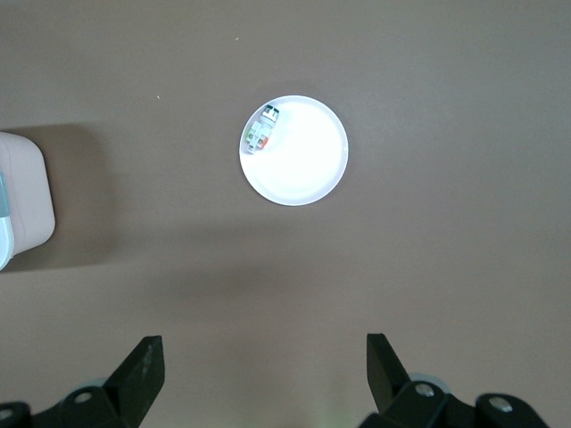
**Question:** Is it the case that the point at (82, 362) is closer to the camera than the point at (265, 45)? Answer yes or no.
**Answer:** no

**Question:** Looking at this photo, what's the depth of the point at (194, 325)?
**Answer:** 25.5 in

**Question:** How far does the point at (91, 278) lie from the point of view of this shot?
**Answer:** 25.2 in

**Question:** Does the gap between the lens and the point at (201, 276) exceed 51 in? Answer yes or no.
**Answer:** no

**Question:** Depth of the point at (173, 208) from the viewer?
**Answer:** 24.4 in

